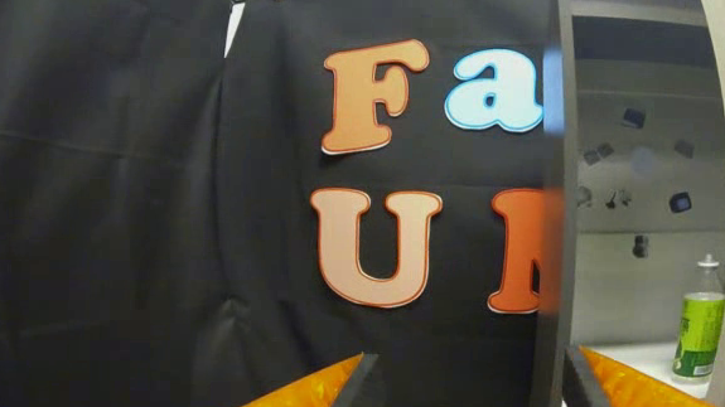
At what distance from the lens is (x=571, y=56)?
1.262 ft

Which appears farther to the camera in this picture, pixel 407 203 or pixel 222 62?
pixel 222 62

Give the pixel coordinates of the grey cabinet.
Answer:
(564,243)

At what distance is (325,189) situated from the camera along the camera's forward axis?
3.343 ft

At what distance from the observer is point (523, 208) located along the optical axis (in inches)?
32.16

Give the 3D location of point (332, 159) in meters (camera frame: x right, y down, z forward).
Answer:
(-0.080, -0.125, 1.026)

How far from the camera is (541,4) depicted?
0.896 m

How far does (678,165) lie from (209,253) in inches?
44.06

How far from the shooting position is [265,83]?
109.6 cm

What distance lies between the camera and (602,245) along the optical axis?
2.073ft

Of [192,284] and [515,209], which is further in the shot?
[192,284]

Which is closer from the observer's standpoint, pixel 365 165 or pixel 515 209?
pixel 515 209

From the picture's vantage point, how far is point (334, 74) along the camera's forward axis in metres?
1.045

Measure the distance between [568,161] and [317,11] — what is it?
1004 millimetres

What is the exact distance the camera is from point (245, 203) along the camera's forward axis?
3.517ft

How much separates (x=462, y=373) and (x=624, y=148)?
2.244 ft

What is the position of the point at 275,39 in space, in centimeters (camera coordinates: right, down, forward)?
(-29.0, -54.3, 111.3)

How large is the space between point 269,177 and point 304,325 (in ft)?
1.481

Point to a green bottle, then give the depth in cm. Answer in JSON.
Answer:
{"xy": [700, 333], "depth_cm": 37.8}
